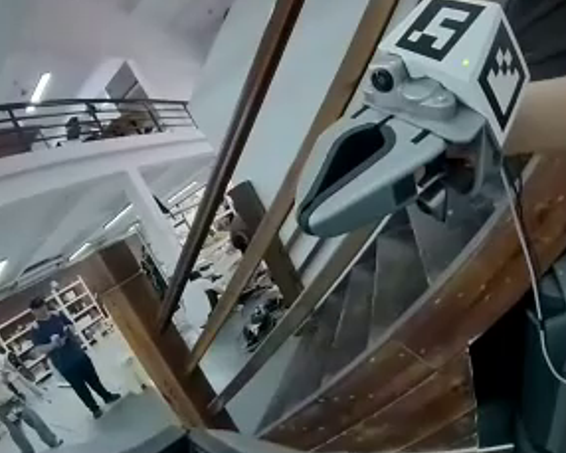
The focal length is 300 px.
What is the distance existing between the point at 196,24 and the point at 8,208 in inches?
227.53

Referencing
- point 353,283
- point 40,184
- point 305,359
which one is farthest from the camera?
point 40,184

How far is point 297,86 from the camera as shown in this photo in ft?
6.400

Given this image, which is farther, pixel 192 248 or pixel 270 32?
pixel 192 248

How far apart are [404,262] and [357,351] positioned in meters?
0.515

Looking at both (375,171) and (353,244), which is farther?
(353,244)

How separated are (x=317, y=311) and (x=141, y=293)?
1466 millimetres

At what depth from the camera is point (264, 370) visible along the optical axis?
2.139m

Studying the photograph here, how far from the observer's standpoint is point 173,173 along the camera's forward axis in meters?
4.992

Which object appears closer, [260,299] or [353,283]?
[353,283]

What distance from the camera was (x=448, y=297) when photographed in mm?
791

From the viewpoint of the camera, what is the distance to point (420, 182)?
20.6cm

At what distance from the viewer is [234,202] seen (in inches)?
87.39

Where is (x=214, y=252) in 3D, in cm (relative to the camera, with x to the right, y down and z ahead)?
(-110.4, 40.8, 484.4)

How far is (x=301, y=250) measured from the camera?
2380mm

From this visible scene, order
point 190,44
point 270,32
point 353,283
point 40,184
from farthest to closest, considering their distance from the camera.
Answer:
point 190,44
point 40,184
point 353,283
point 270,32

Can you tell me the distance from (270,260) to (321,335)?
0.800 meters

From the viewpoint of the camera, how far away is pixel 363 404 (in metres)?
0.959

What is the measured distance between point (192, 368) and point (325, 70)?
185.2cm

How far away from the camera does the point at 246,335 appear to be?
8.857ft

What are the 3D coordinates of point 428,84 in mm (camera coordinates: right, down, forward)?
(101, -97, 205)

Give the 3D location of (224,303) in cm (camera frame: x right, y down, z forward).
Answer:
(-17.3, 23.7, 89.1)

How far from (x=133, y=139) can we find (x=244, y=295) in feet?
9.072
